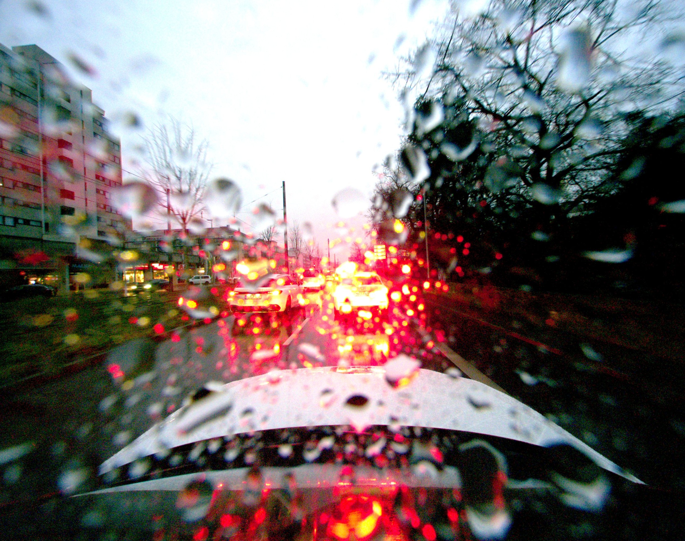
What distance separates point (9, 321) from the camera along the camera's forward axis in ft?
29.2

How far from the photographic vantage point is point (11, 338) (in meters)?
6.11

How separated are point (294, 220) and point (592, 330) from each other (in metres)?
27.5

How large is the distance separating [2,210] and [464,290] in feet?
200

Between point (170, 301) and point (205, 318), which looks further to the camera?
point (170, 301)

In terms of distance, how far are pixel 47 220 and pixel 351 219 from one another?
50.4 m

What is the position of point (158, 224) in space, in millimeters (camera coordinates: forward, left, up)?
(9094, 6683, 1560)

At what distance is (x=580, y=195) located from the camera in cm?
1166

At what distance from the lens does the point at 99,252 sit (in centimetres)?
3743

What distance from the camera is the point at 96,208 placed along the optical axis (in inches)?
1994

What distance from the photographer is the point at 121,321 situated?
316 inches

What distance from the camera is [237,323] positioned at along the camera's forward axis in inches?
300

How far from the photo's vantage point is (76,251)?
34.2 m

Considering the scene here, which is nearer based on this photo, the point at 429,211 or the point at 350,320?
the point at 350,320

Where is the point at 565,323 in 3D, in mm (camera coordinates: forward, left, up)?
(5504, -4696, -1165)

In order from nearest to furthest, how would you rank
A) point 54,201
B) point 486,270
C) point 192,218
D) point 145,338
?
point 145,338 < point 192,218 < point 486,270 < point 54,201

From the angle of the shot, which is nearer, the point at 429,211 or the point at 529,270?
the point at 529,270

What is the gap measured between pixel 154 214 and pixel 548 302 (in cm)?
1237

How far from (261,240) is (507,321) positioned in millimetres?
16376

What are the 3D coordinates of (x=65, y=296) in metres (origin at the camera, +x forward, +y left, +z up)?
(30.78, 33.90, -3.23)

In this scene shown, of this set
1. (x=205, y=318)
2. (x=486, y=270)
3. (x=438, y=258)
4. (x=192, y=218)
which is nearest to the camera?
(x=205, y=318)

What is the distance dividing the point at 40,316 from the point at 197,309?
627 centimetres

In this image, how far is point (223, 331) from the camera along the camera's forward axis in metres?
7.57
